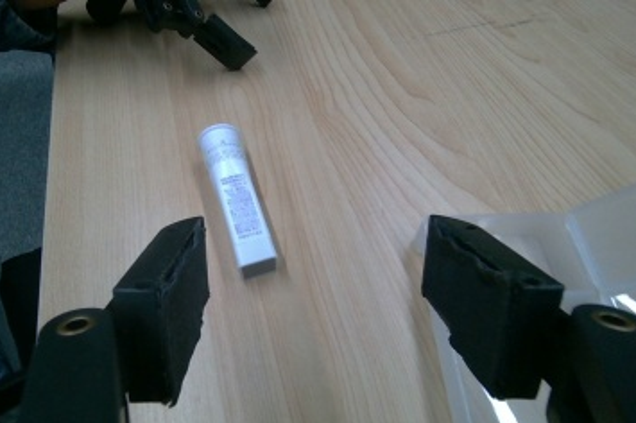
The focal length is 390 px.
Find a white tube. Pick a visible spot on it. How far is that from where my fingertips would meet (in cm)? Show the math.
Where the fingertips would meet: pixel (312, 244), depth ≈ 11.2 cm
White tube: pixel (235, 198), depth ≈ 20.3 cm
Ahead = object depth - fingertip depth = 20.3 - 11.2 = 9.1 cm
Right of the fingertips ≈ -3.3 cm
Down from the fingertips ≈ -1.8 cm
Total distance = √(ahead² + right² + down²) = √(9.1² + (-3.3)² + (-1.8)²) = 9.8 cm
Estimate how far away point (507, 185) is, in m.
0.231
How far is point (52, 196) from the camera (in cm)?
23.2
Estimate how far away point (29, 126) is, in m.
1.187
